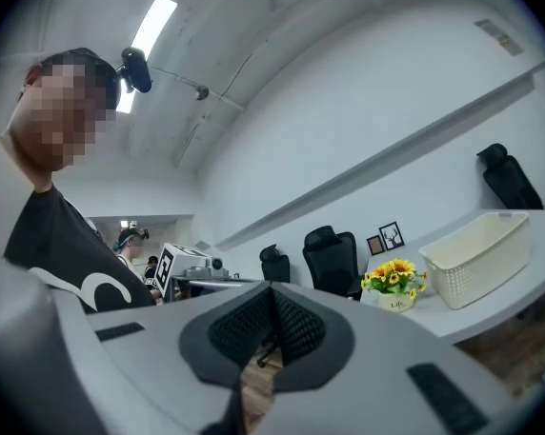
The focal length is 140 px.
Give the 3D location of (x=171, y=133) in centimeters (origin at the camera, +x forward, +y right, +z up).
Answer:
(183.7, -161.0, 132.0)

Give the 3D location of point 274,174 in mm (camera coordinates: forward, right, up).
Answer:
(1467, 23, 449)

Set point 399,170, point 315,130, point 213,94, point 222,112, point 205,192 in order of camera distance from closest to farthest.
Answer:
1. point 399,170
2. point 315,130
3. point 213,94
4. point 222,112
5. point 205,192

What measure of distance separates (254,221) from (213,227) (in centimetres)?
95.5

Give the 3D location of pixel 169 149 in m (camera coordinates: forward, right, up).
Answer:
(2.101, -1.834, 1.180)

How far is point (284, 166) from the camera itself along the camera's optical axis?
1.389m

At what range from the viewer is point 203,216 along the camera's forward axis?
245.4cm

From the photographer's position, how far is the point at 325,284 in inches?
45.17

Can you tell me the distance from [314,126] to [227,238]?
1788 millimetres

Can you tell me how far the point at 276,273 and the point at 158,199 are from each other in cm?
213.8

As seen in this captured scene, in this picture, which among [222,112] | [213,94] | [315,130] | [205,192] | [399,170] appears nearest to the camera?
[399,170]

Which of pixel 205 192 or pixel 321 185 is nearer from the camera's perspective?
pixel 321 185

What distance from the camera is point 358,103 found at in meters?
0.888

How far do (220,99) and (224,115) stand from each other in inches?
12.33

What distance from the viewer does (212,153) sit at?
7.380ft

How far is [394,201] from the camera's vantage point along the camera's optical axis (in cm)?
91.3

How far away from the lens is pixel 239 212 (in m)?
1.838

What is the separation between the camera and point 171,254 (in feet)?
0.592

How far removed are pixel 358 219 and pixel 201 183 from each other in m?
2.568

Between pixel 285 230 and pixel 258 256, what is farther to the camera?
pixel 258 256

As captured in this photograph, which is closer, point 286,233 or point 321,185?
point 321,185

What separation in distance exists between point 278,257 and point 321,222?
58.5 cm

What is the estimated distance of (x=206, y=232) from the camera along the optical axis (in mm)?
2382
